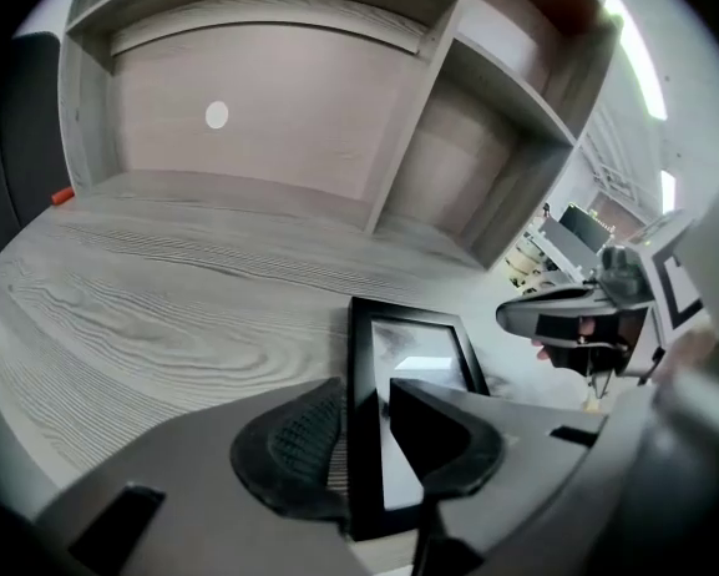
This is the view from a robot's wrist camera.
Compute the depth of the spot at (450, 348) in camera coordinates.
About 0.150 metres

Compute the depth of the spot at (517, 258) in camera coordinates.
About 1.885 metres

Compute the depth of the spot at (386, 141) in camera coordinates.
About 0.269 metres

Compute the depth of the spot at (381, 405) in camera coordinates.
About 0.115 metres

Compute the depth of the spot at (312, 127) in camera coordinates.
About 0.252 metres

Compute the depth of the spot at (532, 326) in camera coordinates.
About 0.120 metres

